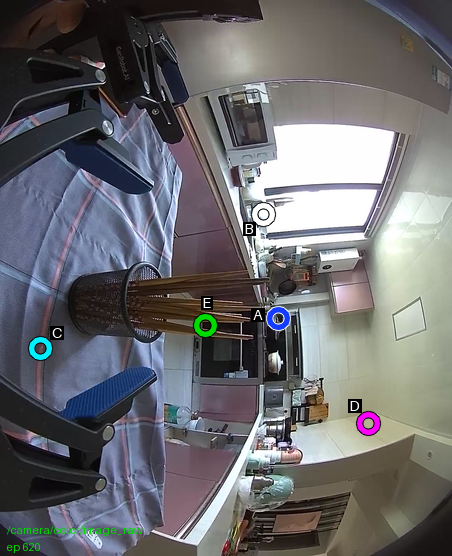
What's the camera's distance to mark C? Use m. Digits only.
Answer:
0.16
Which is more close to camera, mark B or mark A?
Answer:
mark B
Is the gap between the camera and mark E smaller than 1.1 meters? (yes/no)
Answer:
no
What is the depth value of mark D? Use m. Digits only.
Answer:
1.47
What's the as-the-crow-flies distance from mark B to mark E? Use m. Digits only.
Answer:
1.38
